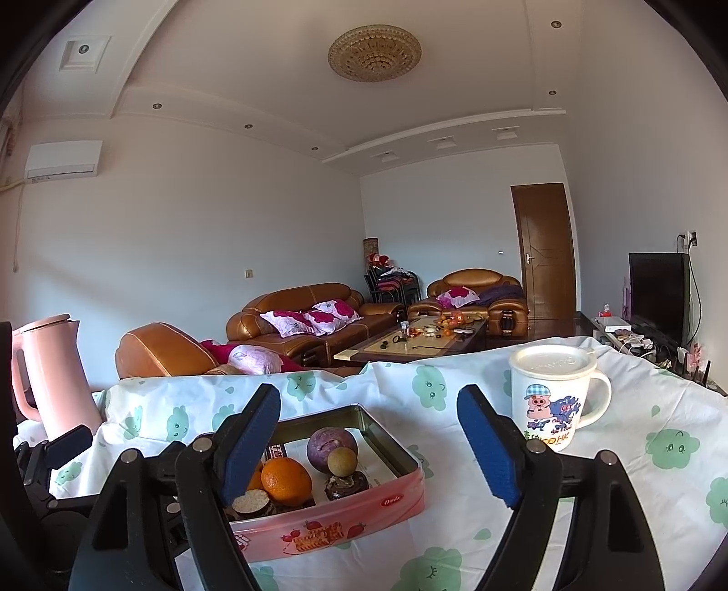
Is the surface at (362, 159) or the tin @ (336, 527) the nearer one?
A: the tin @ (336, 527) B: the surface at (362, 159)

A

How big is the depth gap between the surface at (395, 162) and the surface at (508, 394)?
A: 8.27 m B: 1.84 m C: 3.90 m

C

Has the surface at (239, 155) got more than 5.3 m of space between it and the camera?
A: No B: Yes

A

